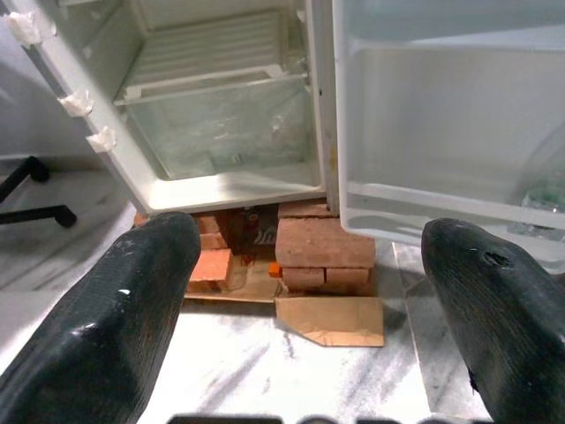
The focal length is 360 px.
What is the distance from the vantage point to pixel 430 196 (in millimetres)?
530

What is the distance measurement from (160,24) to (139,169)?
1.174 feet

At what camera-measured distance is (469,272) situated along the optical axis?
7.6cm

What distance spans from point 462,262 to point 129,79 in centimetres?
76.9

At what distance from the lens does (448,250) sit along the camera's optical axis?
3.35 inches

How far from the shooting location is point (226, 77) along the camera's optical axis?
66.7 centimetres

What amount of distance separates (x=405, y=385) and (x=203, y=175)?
65.3 centimetres

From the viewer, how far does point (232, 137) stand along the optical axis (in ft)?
2.584

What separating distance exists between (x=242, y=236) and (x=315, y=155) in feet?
1.123

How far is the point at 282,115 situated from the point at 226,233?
34.8 centimetres

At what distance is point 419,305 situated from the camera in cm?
84.5

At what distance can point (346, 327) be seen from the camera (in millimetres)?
806

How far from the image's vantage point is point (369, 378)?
2.498 feet

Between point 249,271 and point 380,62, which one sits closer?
point 380,62

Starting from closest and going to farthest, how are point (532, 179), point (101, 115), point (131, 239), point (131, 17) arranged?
point (131, 239)
point (532, 179)
point (101, 115)
point (131, 17)

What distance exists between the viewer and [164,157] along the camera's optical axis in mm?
819

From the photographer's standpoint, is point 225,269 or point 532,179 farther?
point 225,269

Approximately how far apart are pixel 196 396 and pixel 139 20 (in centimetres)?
86.9

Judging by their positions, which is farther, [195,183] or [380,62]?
[195,183]

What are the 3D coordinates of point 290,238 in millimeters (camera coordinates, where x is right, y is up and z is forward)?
(9, -54, 784)

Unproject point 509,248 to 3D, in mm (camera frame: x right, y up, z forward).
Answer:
(46, -7, 73)

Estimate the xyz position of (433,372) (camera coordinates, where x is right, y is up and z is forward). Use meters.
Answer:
(0.313, -0.336, 0.752)

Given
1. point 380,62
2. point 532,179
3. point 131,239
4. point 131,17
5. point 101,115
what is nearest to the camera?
point 131,239
